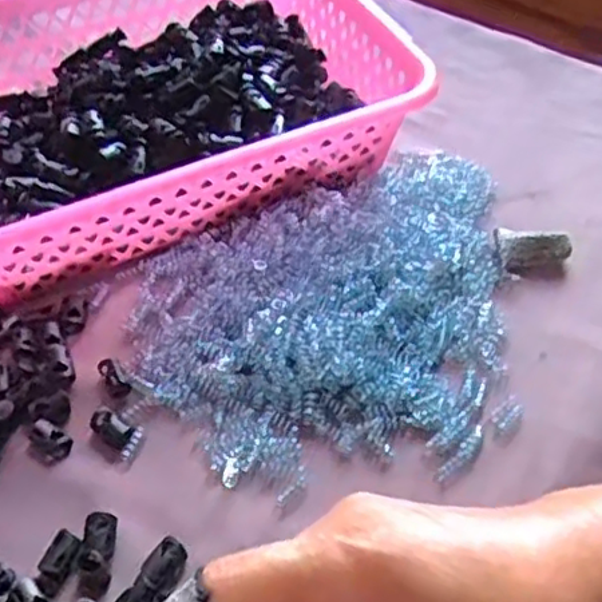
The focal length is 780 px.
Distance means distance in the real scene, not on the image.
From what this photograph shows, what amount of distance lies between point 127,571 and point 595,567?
0.653 feet

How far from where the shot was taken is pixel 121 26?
548 mm

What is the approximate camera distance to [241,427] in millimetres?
384

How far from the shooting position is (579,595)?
0.238m

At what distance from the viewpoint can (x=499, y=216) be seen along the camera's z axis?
0.501 meters

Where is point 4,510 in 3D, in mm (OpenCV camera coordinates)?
(-135, 95, 358)

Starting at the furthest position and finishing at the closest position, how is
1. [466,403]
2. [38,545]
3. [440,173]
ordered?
[440,173] → [466,403] → [38,545]

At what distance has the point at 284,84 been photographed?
496mm

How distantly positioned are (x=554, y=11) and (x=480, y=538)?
130.4 centimetres

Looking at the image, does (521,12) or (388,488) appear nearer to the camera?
(388,488)

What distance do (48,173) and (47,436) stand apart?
171 mm

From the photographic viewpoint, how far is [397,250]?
0.429m

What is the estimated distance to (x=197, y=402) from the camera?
0.393 meters

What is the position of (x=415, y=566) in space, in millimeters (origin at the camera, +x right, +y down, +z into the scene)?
(34, 78, 228)

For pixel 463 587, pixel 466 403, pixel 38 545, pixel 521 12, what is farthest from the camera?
pixel 521 12

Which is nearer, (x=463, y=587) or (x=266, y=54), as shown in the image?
(x=463, y=587)

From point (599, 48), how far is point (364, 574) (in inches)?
52.05

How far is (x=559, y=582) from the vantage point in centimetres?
23.6

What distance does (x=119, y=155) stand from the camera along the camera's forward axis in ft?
1.542

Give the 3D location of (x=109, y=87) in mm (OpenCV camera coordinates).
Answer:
(-122, -135, 497)

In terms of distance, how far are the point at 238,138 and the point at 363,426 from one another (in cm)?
19.5

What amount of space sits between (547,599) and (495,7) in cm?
138.1

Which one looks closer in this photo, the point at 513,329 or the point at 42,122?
the point at 513,329
